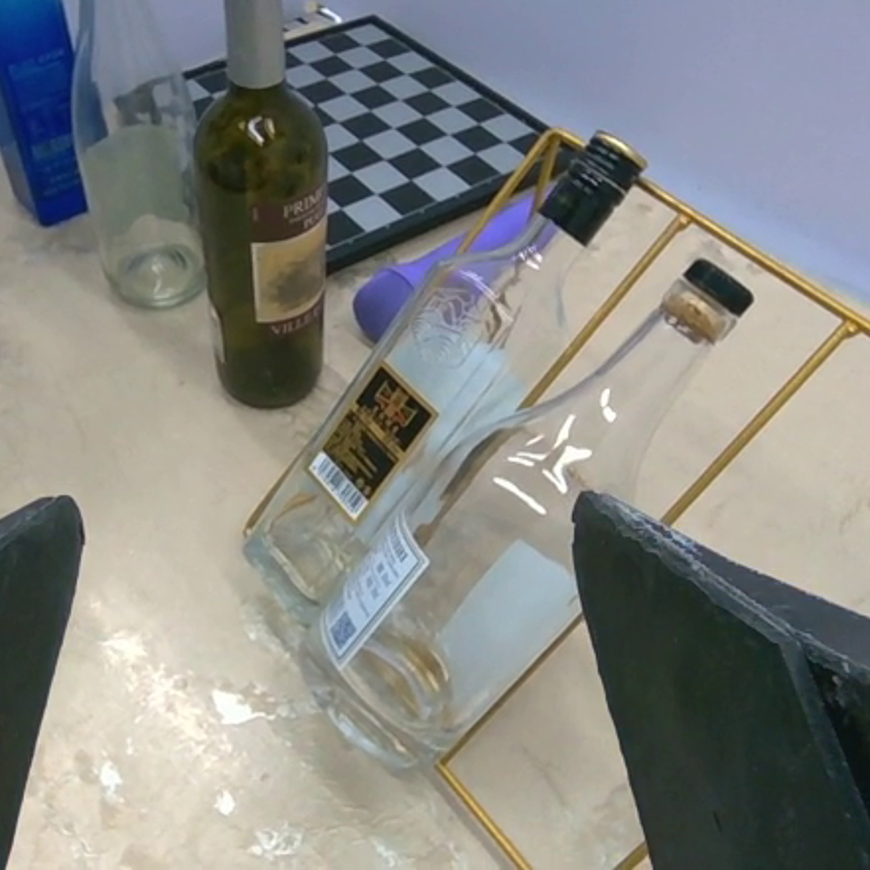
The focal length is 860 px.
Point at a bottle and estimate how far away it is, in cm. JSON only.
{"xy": [259, 129], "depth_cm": 43.2}
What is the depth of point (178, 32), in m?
0.913
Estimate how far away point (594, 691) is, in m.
0.455
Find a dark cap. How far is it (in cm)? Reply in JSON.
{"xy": [711, 279], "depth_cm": 33.8}
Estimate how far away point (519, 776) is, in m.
0.427
